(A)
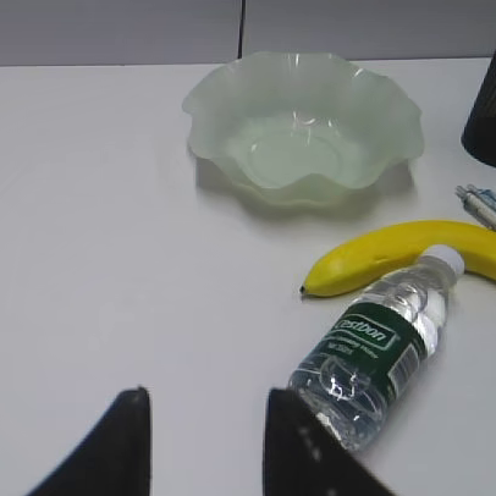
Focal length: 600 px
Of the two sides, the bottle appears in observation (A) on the right.
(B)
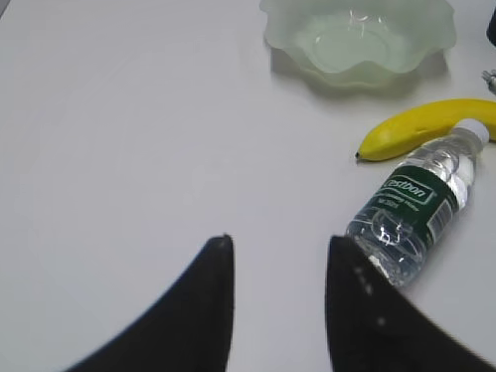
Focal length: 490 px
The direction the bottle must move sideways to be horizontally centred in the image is left.
